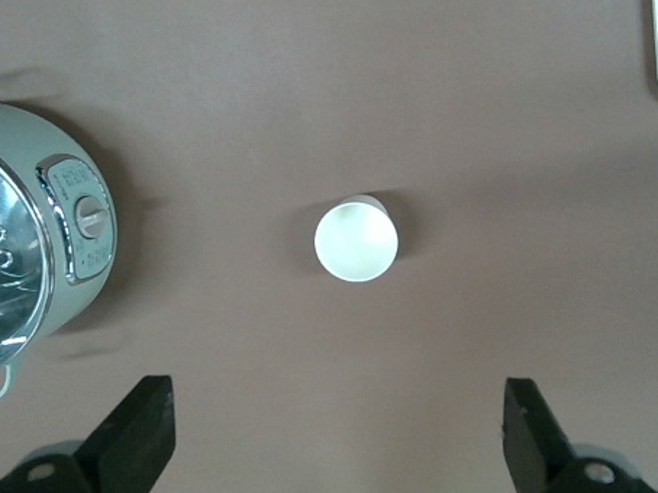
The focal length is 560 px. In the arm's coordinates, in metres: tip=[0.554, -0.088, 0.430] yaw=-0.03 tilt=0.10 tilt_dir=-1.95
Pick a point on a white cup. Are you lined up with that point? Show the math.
White cup: pixel (355, 237)
Where the gripper would land: (378, 180)
Error right in the image ≈ -0.019 m
Error up in the image ≈ -0.040 m
Image right, in the arm's axes = (cos(yaw), sin(yaw)) = (cos(-0.03), sin(-0.03)) = (1.000, -0.030)
Image up, in the arm's axes = (-sin(yaw), cos(yaw)) = (0.030, 1.000)
Move = error right * image right + error up * image up = -0.019 * (1.000, -0.030) + (-0.040) * (0.030, 1.000) = (-0.020, -0.039) m
Target = tip + move = (0.554, -0.088) + (-0.020, -0.039) = (0.534, -0.127) m
Distance to move = sqrt((-0.020)^2 + (-0.039)^2) = 0.044 m
Lined up (within 0.02 m)? 0.044 >= 0.02, so no
